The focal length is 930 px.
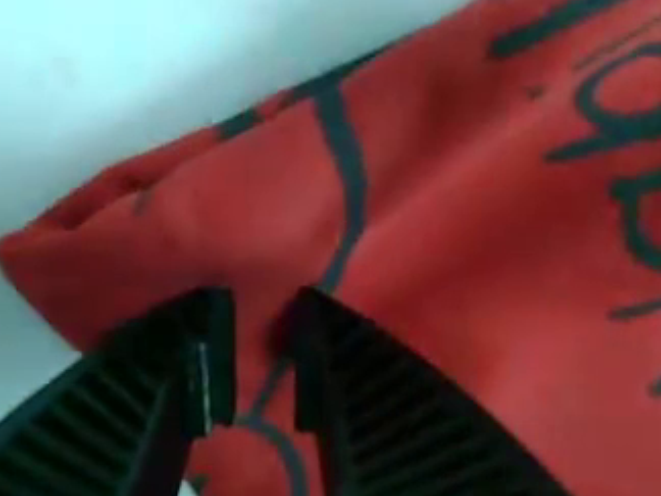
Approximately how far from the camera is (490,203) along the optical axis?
0.134 m

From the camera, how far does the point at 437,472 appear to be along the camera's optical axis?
97mm

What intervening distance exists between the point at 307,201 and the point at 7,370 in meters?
0.055

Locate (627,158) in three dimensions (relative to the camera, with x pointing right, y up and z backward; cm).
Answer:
(4.2, 1.3, -13.4)

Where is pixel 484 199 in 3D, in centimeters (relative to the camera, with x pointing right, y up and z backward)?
(2.2, 0.7, -13.3)

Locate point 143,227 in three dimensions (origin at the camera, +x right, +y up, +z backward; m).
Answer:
(-0.026, 0.003, -0.126)

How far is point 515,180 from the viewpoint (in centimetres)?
13.2

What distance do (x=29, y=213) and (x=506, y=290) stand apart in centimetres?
7.1

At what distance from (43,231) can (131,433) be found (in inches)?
1.52

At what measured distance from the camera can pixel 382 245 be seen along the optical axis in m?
0.134

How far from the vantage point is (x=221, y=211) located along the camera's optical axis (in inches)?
4.94

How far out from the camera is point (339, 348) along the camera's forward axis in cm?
11.8

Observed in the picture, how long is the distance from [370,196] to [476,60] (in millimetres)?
23

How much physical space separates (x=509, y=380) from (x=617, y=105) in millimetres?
44

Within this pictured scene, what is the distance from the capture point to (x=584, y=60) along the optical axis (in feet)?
0.407

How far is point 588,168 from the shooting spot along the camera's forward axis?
0.439 ft

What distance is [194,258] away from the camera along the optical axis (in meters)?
0.129

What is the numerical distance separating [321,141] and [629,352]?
0.192ft
